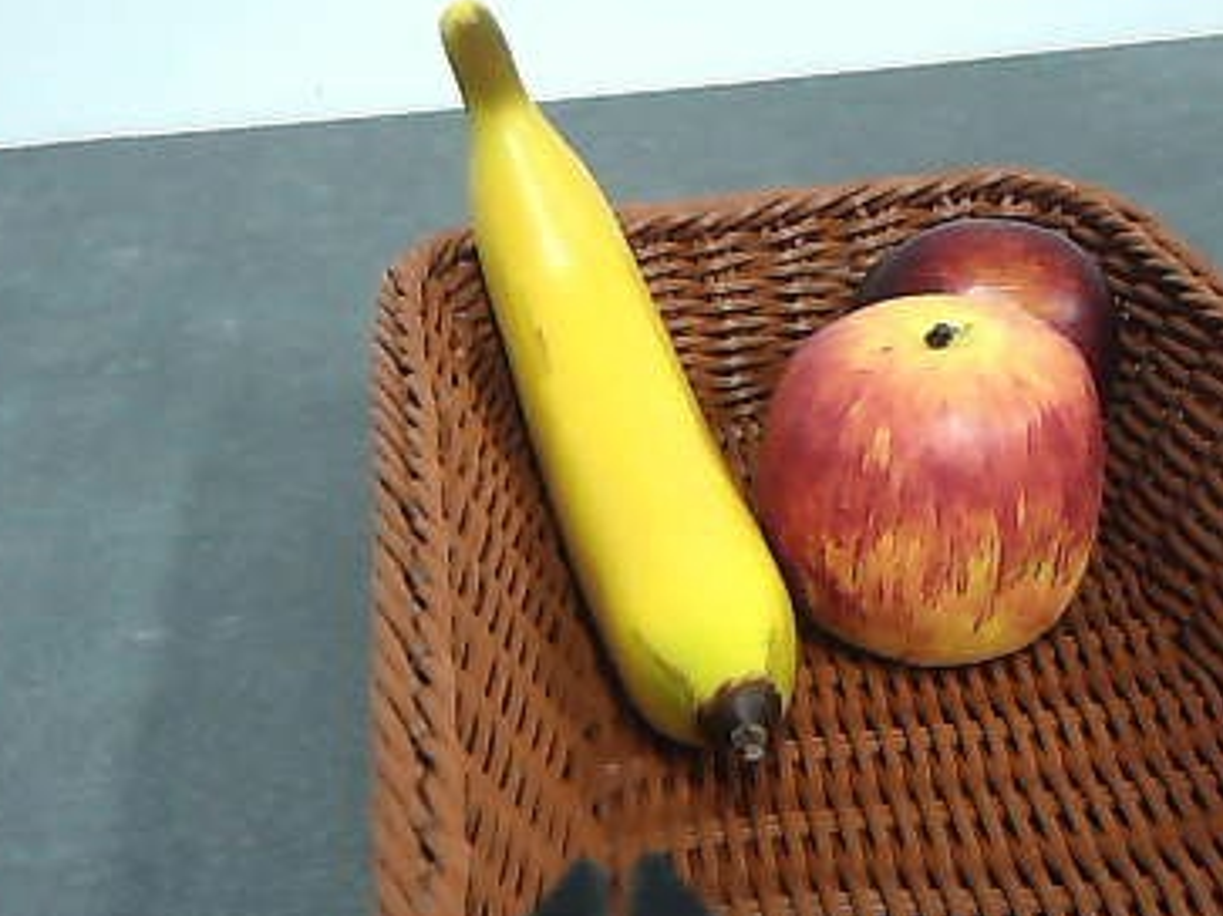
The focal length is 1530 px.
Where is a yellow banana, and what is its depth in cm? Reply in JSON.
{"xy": [682, 584], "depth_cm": 28.2}
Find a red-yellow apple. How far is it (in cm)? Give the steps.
Location: (928, 476)
Edge pixels: (929, 294), (929, 665)
Apparent size = 665 - 294 = 371 px
Physical size ≈ 7.6 cm
Depth = focal length × physical size / apparent size = 1530 × 7.6 / 371 = 31.3 cm
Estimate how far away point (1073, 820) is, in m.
0.284
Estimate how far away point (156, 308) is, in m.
0.525
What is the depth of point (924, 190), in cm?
40.9
